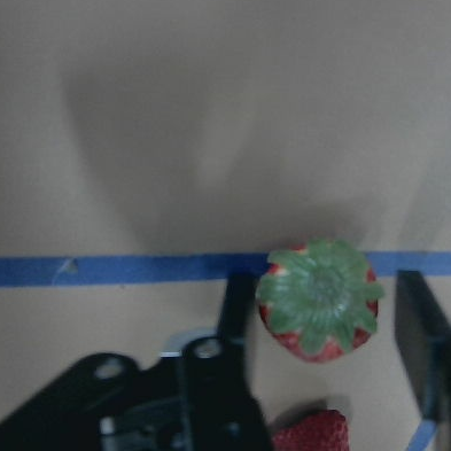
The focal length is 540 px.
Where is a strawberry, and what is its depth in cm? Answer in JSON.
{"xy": [319, 290], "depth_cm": 13.1}
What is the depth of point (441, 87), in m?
0.133
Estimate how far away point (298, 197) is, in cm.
14.0
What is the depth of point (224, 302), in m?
0.137
